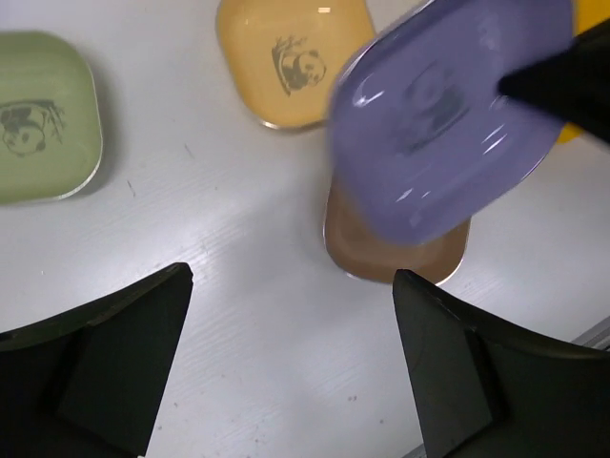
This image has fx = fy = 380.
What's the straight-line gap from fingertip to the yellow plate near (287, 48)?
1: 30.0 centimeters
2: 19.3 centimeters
1
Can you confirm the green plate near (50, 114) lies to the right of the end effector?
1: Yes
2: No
2
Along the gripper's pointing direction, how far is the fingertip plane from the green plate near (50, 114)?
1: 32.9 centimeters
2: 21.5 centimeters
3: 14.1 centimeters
2
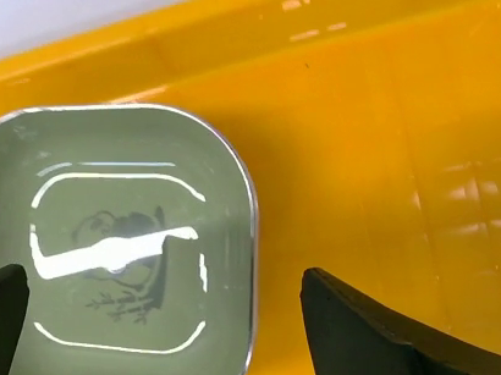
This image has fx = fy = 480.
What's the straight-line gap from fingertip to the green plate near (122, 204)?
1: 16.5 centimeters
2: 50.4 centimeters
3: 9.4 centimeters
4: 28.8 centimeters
3
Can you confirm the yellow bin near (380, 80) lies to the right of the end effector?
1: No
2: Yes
2
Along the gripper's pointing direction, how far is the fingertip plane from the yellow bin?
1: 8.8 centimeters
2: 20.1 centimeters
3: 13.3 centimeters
3
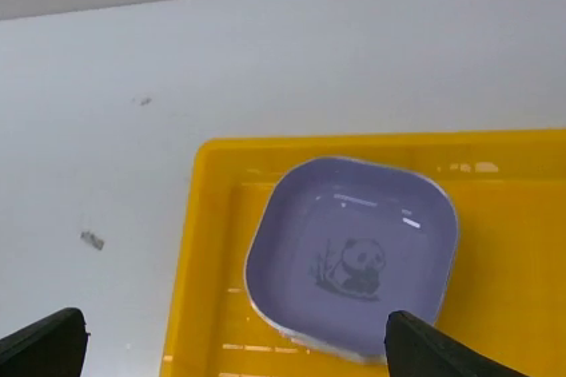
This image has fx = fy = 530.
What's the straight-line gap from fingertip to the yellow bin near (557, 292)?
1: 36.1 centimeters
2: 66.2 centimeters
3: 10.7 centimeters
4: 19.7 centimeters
1
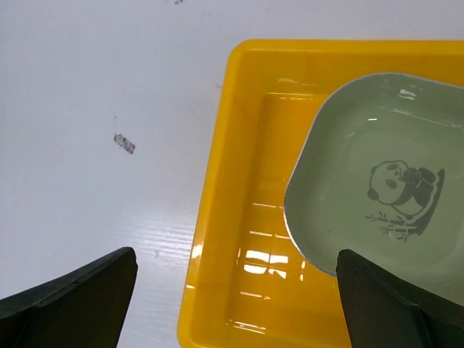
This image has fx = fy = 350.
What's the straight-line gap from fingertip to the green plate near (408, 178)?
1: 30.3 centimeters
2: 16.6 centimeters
2
